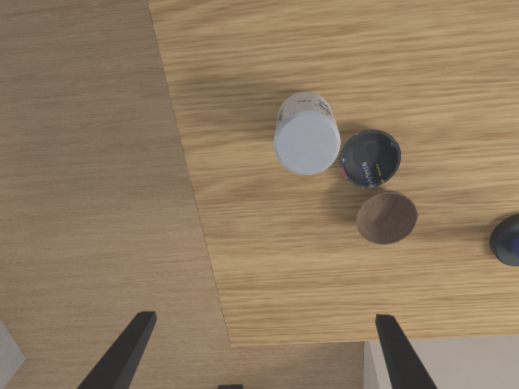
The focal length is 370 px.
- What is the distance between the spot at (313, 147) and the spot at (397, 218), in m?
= 0.224
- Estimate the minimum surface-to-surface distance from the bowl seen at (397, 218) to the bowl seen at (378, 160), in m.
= 0.008
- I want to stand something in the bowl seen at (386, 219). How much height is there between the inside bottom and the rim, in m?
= 0.039
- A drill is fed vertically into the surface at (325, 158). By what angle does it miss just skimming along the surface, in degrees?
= 88
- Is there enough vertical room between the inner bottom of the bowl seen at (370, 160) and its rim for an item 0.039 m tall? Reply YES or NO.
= NO
